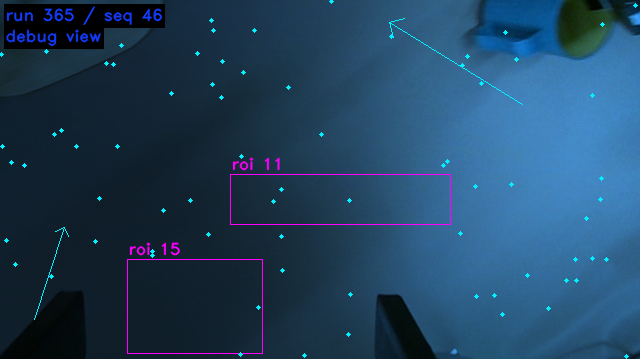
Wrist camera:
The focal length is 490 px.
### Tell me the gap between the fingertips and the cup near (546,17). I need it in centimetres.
41.3cm

